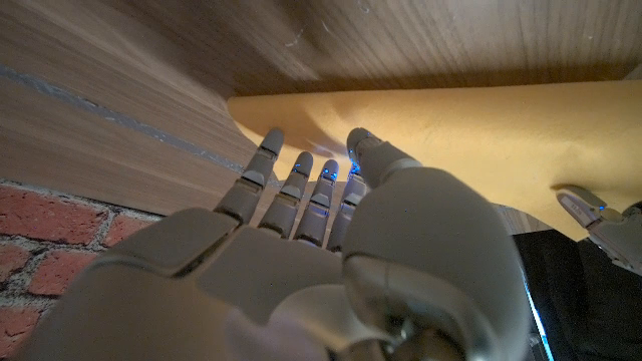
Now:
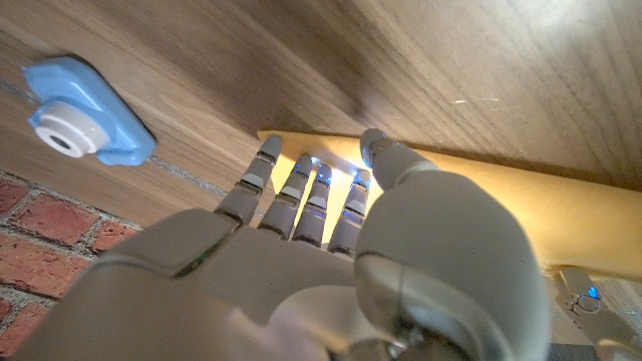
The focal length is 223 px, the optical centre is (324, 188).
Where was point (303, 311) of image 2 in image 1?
moved
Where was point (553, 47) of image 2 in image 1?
out of view
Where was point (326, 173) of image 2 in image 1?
moved
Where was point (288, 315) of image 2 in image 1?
moved
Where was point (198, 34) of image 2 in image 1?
out of view
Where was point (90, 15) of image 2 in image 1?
out of view
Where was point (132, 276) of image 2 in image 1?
on the gripper
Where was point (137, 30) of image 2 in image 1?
out of view
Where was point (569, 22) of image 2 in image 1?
out of view
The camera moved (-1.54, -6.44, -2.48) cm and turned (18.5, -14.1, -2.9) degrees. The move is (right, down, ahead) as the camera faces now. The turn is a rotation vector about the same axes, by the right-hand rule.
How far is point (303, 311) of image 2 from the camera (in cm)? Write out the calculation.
Same point in image 1: it moved, so can't triangulate
Depth by eye ≈ 5.4 cm
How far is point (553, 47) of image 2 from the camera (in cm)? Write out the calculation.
Same point in image 1: out of view, so can't triangulate
Depth by eye ≈ 9.6 cm
